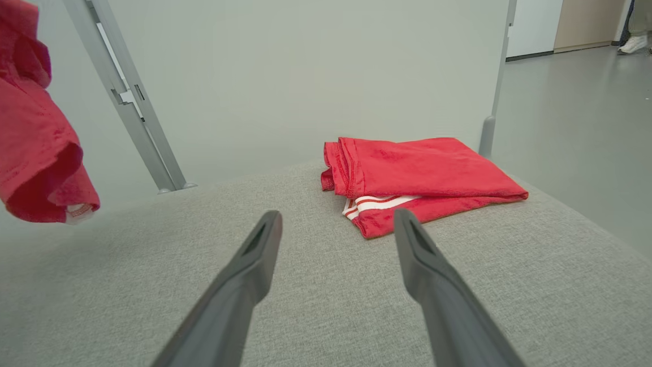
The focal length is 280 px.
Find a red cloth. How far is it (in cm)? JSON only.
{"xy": [426, 176], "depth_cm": 32.8}
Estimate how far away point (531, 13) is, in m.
2.700
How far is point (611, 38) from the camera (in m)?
2.967
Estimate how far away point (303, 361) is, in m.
0.189
